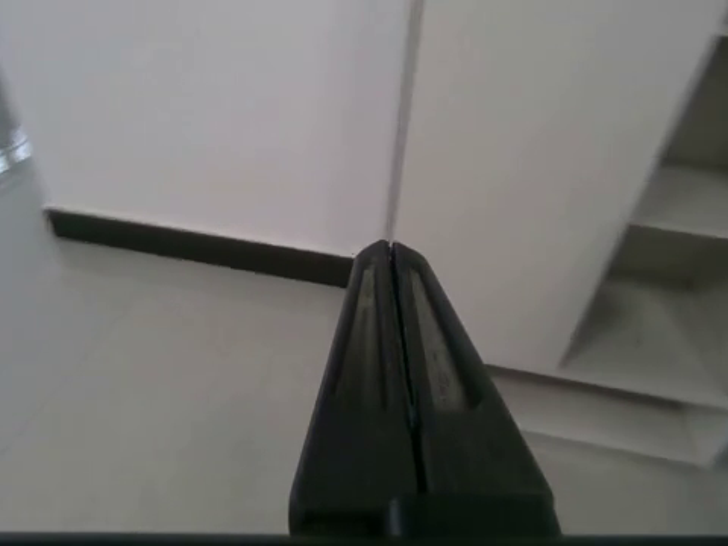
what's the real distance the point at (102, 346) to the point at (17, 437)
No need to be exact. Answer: 16 centimetres.
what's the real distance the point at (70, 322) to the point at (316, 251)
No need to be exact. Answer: 40 centimetres.
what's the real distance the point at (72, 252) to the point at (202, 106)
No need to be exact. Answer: 37 centimetres.
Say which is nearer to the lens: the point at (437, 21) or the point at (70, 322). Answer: The point at (437, 21).
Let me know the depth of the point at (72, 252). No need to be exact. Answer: 84 centimetres.
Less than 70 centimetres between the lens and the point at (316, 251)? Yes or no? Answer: No.
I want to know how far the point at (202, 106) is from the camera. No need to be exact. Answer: 71 centimetres.
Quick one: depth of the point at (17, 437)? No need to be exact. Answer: 61 centimetres.
